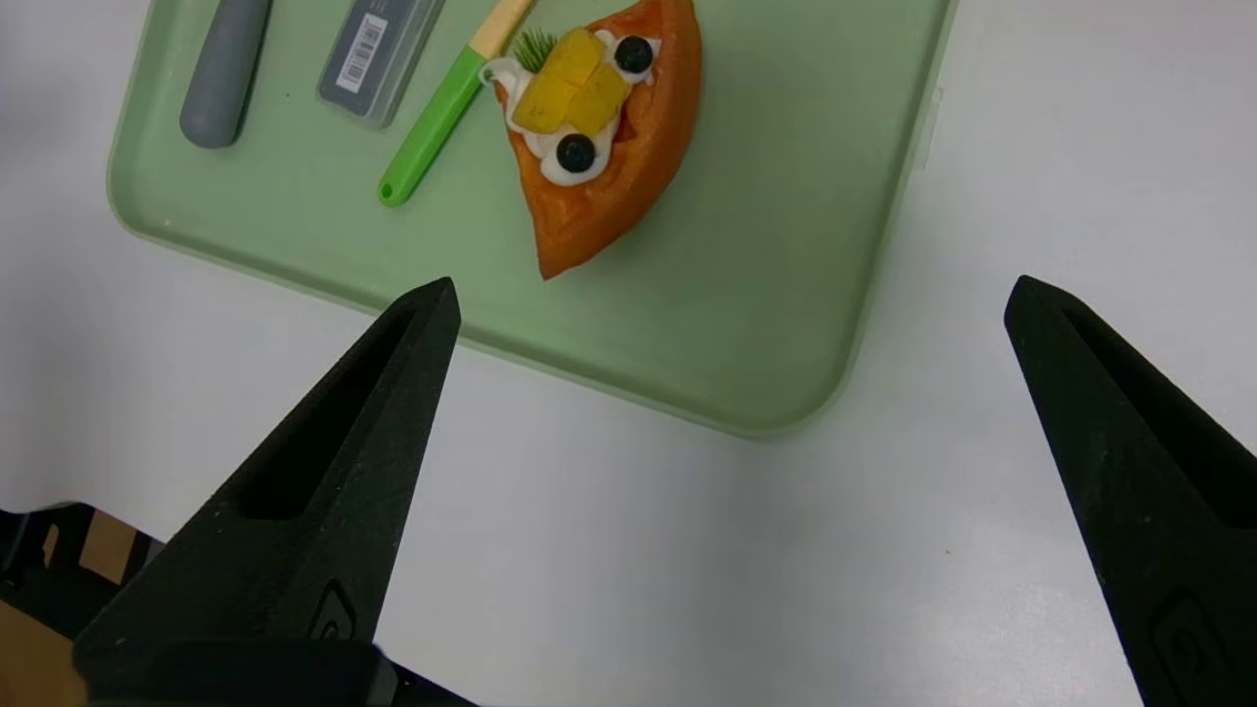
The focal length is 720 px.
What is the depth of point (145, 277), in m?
0.37
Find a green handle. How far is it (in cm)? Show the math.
Pixel: (453, 95)
Edge pixels: (384, 204), (479, 55)
Size in the image = sqrt((479 - 384)**2 + (204 - 55)**2) = 177 px
Physical size ~ 7.6 cm
Distance = focal length * physical size / size in the image = 720 * 7.6 / 177 = 30.9 cm
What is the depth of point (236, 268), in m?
0.34
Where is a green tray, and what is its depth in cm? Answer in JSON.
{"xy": [703, 323], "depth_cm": 27.6}
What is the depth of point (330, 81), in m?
0.32
